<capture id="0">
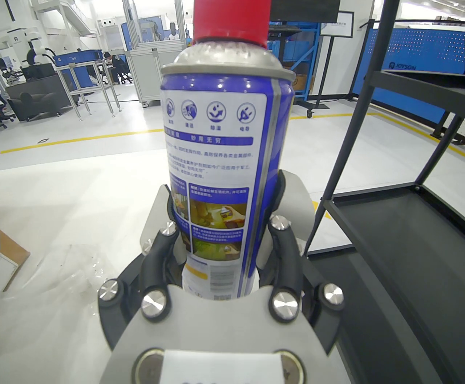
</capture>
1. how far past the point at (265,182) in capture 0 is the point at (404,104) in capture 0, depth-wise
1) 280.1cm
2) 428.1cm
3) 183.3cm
3)
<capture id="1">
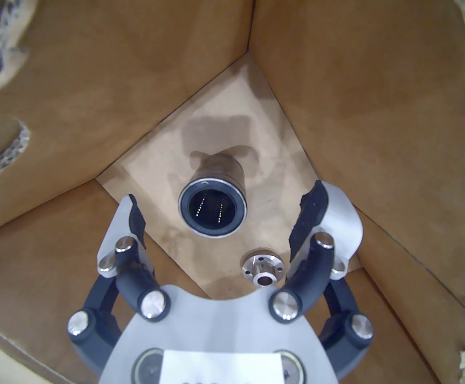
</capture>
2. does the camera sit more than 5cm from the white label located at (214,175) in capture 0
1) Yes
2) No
1)
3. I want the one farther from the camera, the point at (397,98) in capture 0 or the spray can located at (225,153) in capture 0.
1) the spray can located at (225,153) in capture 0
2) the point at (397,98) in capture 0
2)
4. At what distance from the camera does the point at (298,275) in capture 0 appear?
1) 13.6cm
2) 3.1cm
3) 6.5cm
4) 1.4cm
3)
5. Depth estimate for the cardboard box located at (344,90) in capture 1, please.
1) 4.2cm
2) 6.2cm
2)
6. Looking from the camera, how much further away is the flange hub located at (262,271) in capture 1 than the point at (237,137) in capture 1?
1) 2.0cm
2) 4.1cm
2)
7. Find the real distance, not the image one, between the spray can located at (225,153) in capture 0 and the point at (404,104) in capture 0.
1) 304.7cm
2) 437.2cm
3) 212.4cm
1)
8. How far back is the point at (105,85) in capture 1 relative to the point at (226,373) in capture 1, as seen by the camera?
2.2cm.
